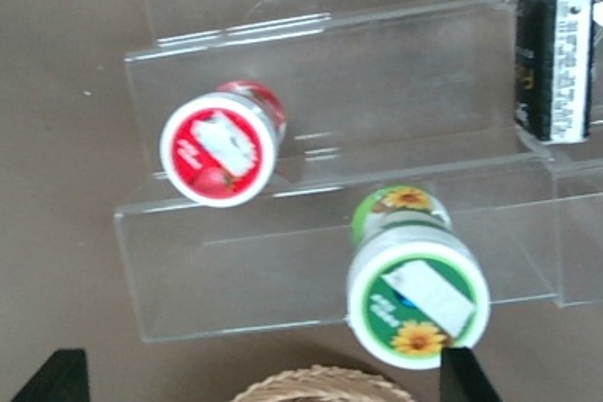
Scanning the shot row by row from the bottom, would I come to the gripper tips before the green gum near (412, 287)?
Yes.

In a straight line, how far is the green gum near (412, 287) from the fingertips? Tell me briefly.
I'd put it at 9.3 centimetres.

